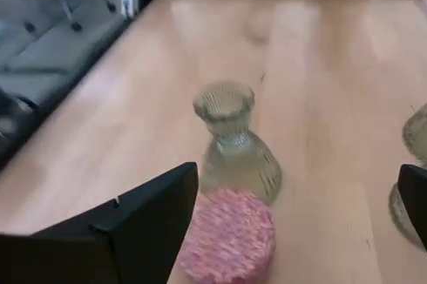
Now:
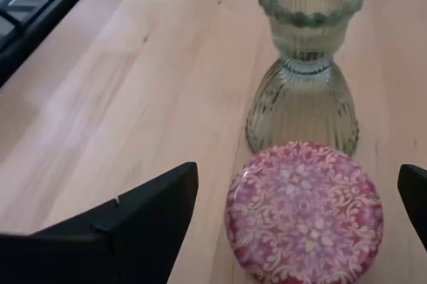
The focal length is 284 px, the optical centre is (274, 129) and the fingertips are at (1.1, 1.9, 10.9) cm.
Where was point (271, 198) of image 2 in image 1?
[204, 226]
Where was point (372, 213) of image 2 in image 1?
[266, 232]
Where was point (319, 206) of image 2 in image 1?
[234, 229]
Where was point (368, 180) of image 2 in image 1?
[267, 212]
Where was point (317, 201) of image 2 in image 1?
[233, 227]
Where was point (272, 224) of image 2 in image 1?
[202, 242]
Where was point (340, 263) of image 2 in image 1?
[242, 264]
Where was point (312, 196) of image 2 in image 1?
[230, 223]
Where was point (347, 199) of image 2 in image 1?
[252, 224]
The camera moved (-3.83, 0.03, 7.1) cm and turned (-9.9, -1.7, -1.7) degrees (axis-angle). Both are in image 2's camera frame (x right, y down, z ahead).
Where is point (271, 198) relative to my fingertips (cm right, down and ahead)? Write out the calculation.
Match in image 1: (204, 226)
Lens distortion: small
With the camera's turn undone = (204, 226) rotated by (9.9, 1.7, 1.7) degrees = (214, 171)
Disparity in x = 214 - 271 = -57 px
Pixels from centre = 214 - 274 = -60 px
Depth = (focal length * move right - pixels from centre * move ahead) / disparity = (284 * (-3.83) - (-60) * 7.1) / (-57) = (-1087.72 - (-426)) / (-57) = -661.72 / (-57) = 11.6 cm
Right of the camera = (x - centre x) * depth / focal length = (271 - 274) * 11.6 / 284 = -0.1 cm
Down from the camera = (y - centre y) * depth / focal length = (198 - 129) * 11.6 / 284 = 2.8 cm
Offset = (right, down, depth) - fingertips = (-0.1, 2.8, 11.6) - (1.1, 1.9, 10.9) = (-1.2, 0.9, 0.7) cm
If I closed now, would that point be between the fingertips? maybe
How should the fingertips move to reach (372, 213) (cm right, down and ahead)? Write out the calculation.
Match in image 1: (266, 232)
Lens distortion: small
With the camera's turn undone = (266, 232) rotated by (9.9, 1.7, 1.7) degrees = (272, 179)
Disparity in x = 272 - 372 = -100 px
Pixels from centre = 272 - 274 = -2 px
Depth = (focal length * move right - pixels from centre * move ahead) / disparity = (284 * (-3.83) - (-2) * 7.1) / (-100) = (-1087.72 - (-14.2)) / (-100) = -1073.52 / (-100) = 10.7 cm
Right of the camera = (x - centre x) * depth / focal length = (372 - 274) * 10.7 / 284 = 3.7 cm
Down from the camera = (y - centre y) * depth / focal length = (213 - 129) * 10.7 / 284 = 3.2 cm
Offset = (right, down, depth) - fingertips = (3.7, 3.2, 10.7) - (1.1, 1.9, 10.9) = (2.6, 1.3, -0.2) cm
If I closed now, would that point be between the fingertips? maybe
